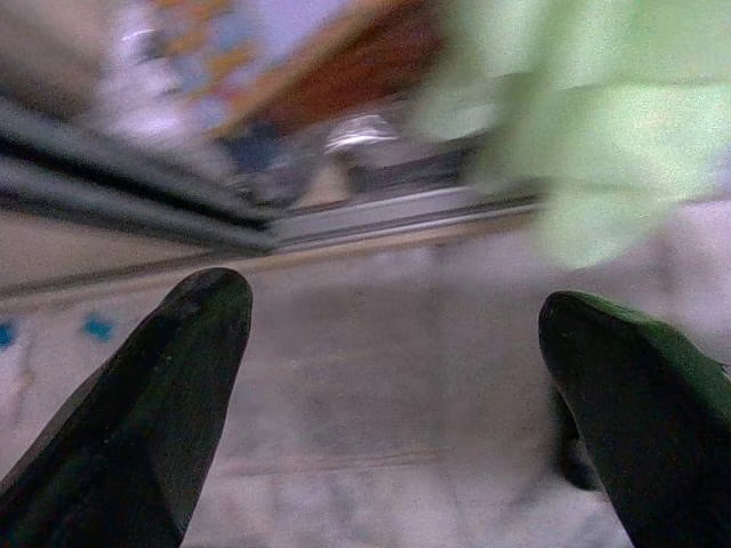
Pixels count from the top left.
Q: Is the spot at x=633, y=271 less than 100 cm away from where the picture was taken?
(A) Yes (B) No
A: (A) Yes
